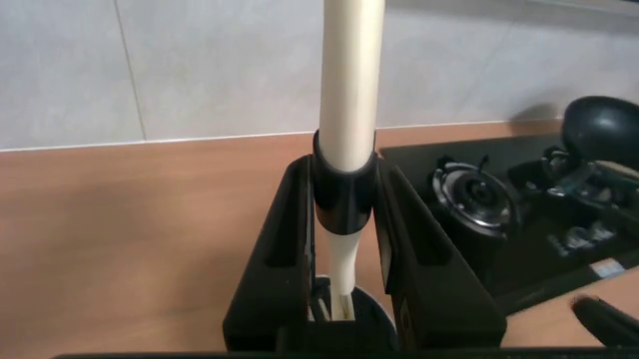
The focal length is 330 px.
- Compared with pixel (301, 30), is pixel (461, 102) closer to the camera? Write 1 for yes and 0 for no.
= 0
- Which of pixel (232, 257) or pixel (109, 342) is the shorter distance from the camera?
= pixel (109, 342)
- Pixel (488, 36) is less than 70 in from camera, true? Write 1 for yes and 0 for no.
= 1
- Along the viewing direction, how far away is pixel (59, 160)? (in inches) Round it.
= 22
